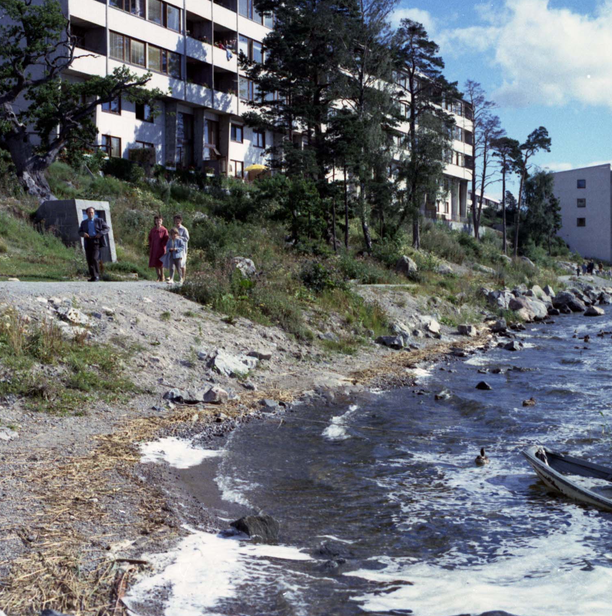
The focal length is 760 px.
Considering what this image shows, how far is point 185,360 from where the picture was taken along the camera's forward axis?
14.2 m

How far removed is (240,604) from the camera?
5547mm

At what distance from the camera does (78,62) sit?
39483 millimetres

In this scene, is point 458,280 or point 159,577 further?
point 458,280

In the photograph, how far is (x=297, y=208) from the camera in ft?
97.9

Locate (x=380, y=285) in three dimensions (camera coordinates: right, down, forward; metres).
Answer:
(2.94, -0.87, 29.94)

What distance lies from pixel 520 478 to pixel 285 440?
3396mm

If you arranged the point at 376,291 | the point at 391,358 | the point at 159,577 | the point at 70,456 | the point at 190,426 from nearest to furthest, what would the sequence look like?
the point at 159,577, the point at 70,456, the point at 190,426, the point at 391,358, the point at 376,291

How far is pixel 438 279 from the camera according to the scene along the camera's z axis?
37302mm

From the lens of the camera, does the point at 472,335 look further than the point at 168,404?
Yes

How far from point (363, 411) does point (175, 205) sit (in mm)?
24108

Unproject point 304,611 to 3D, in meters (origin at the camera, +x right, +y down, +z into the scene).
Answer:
(-0.01, 2.21, 5.48)

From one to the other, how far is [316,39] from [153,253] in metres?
22.1

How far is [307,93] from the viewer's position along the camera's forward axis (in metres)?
38.0

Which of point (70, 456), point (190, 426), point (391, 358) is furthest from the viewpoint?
point (391, 358)

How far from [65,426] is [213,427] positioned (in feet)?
7.17

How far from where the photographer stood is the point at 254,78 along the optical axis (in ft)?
148

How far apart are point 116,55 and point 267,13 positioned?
413 inches

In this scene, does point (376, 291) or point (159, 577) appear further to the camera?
point (376, 291)

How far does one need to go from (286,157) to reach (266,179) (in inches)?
180

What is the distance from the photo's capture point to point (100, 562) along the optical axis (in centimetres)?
593

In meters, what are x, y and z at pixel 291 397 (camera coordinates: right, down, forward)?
(-0.26, 1.68, 14.12)

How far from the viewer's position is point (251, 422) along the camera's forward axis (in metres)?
12.0
